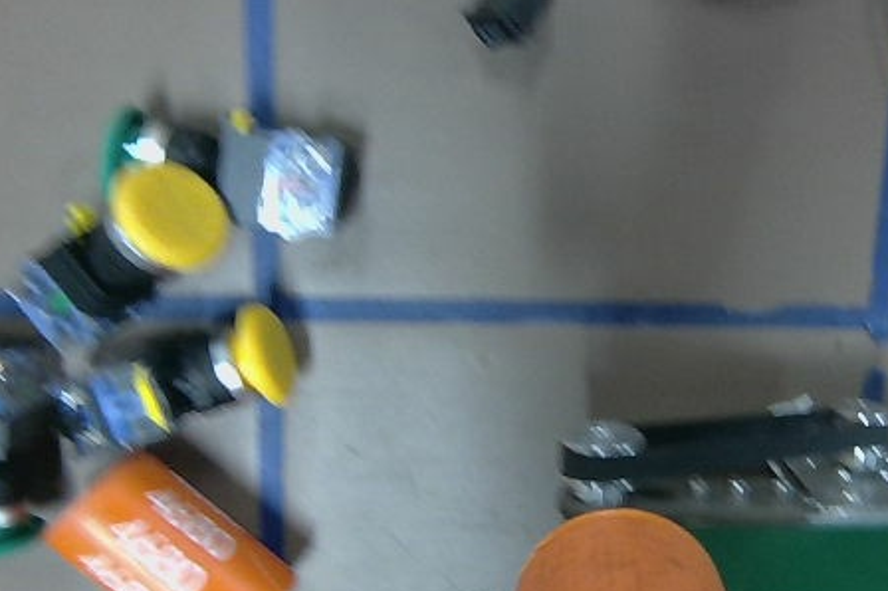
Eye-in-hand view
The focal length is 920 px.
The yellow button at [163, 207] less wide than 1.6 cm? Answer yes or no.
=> no
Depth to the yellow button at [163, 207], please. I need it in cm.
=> 28.8
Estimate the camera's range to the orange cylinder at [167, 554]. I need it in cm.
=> 32.4
